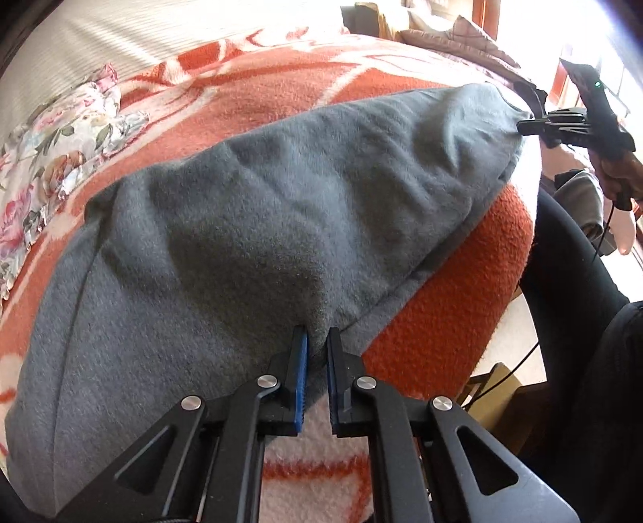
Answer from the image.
Quick one: depth of pixel (x=341, y=100)? Tell me briefly.
The camera is separated from pixel (x=341, y=100) by 25.4 cm.
How much distance lies between pixel (x=130, y=241) and pixel (x=218, y=144), point to point? Use a full sentence.
The vector from pixel (x=130, y=241) to pixel (x=218, y=144) has a length of 10.2 cm.
Does the gap between the lens and pixel (x=257, y=395) exceed 3.3 cm?
yep
What's the distance to pixel (x=280, y=409) from the camera position? Tell me briefly.
The camera's distance to pixel (x=280, y=409) comes out to 7.0 cm.
Between pixel (x=298, y=81) and pixel (x=218, y=144), which is at greater depth? Use a full sentence.
In this photo, of pixel (x=298, y=81) and pixel (x=218, y=144), the more distant one is pixel (x=298, y=81).
Estimate the distance that separates pixel (x=298, y=81) and pixel (x=280, y=409). Use a full sentence.
Measured in 3D, the distance from pixel (x=298, y=81) to pixel (x=280, y=409) is 38.7 cm.
Where along the depth axis is pixel (x=130, y=241), counting from the camera? Use a full sentence.
From where the picture was taken, pixel (x=130, y=241) is about 14.1 cm away.
